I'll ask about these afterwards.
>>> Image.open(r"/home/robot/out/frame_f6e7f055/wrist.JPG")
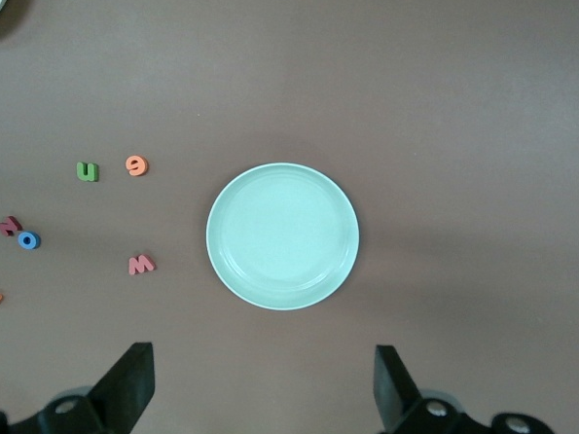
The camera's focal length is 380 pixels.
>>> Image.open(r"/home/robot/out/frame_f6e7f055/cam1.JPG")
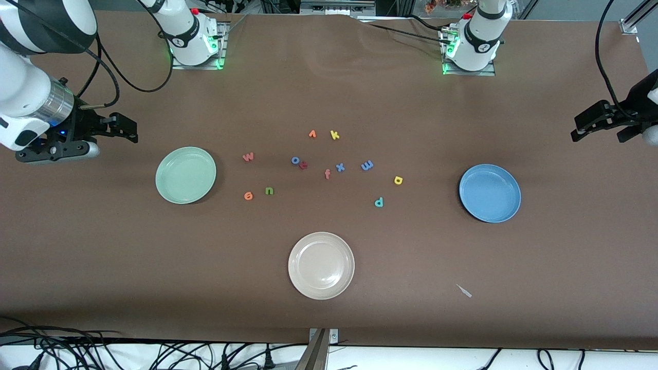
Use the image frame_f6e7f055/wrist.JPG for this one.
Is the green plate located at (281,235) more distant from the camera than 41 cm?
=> yes
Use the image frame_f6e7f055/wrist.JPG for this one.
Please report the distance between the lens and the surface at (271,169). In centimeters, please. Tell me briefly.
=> Somewhere near 48.0 cm.
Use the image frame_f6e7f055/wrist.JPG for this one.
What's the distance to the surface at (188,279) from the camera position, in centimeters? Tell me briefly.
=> 53.5 cm.
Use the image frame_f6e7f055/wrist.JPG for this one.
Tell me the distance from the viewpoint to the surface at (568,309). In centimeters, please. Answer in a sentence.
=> It's roughly 52.2 cm from the lens.
